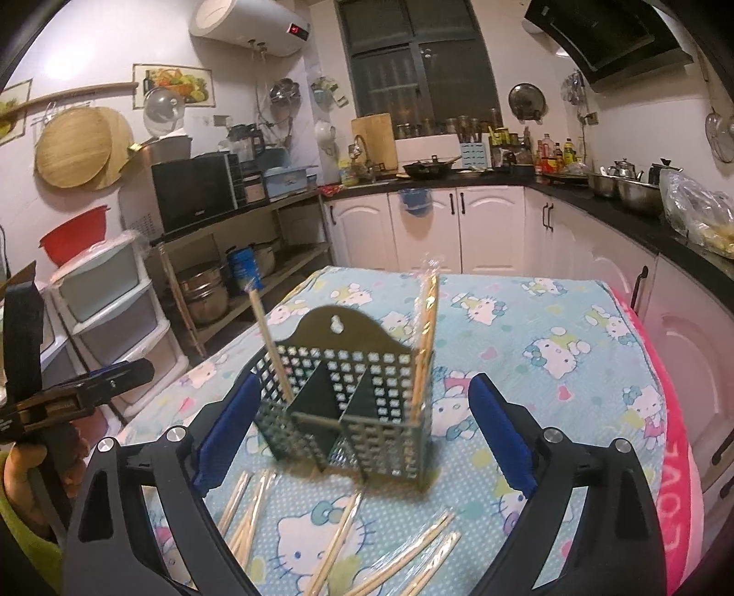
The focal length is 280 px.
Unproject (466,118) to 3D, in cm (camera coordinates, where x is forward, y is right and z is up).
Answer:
(169.3, 76.8, 137.6)

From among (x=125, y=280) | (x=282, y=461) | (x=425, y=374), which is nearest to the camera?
(x=425, y=374)

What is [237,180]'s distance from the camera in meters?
1.073

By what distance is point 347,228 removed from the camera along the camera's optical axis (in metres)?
1.780

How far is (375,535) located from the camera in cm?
18.7

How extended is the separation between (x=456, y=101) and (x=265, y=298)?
198.1 centimetres

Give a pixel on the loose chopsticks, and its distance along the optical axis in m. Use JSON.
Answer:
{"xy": [340, 541], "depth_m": 0.184}

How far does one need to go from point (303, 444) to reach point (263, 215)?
69.10 inches

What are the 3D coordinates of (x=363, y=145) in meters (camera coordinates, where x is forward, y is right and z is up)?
(1.802, -0.005, 1.117)

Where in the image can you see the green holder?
(349, 394)

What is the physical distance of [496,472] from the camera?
8.62 inches

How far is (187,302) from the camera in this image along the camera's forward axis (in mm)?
875

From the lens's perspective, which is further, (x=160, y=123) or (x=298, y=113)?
(x=298, y=113)

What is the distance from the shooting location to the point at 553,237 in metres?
0.981

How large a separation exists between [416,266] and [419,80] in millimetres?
1548

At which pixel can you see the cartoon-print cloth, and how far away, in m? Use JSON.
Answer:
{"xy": [551, 321], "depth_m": 0.415}

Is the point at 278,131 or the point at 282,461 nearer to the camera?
the point at 282,461

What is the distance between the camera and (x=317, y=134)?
1.777 m

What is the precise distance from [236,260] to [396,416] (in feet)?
3.432

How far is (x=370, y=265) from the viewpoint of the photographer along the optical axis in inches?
73.54
